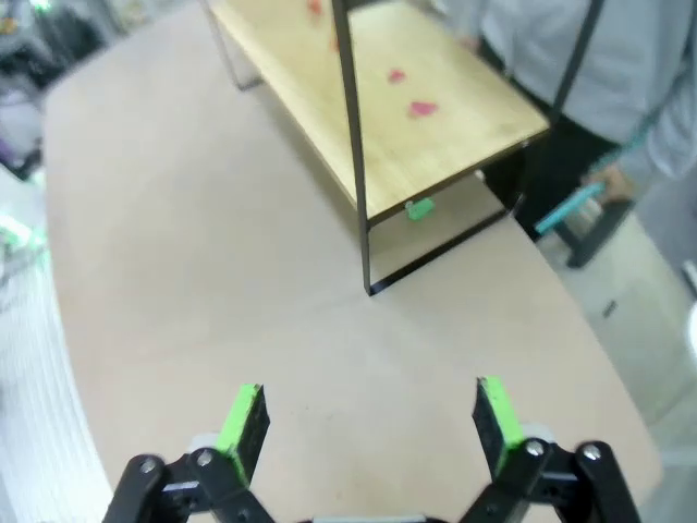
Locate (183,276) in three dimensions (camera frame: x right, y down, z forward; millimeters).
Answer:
(-202, 8, 461)

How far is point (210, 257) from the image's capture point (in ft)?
1.536

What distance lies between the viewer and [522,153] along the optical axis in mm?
692

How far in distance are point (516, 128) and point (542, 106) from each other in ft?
1.083

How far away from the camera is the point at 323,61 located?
361 mm

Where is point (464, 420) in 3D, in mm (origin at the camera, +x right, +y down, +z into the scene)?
(123, 156, 376)

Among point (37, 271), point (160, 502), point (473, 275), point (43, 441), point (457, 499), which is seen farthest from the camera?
point (37, 271)

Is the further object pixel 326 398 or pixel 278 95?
pixel 326 398

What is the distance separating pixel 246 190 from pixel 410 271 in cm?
23.8

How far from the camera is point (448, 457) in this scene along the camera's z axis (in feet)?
1.192

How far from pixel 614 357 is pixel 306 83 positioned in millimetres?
1417

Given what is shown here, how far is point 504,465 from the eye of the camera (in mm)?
89

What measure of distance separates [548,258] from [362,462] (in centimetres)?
124.8

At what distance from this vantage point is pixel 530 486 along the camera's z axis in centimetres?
8.0

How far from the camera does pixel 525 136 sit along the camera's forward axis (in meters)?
0.309

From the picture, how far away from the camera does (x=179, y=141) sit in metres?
0.547

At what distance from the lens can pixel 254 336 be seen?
1.403 ft

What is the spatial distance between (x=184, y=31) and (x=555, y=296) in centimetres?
82.7

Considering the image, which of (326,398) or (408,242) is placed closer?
(326,398)

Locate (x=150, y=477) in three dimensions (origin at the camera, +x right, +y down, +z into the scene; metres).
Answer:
(-0.049, 0.052, 0.080)

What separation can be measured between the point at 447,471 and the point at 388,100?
1.199 ft

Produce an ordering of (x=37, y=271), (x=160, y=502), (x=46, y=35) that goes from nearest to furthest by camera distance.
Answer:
(x=160, y=502) < (x=37, y=271) < (x=46, y=35)
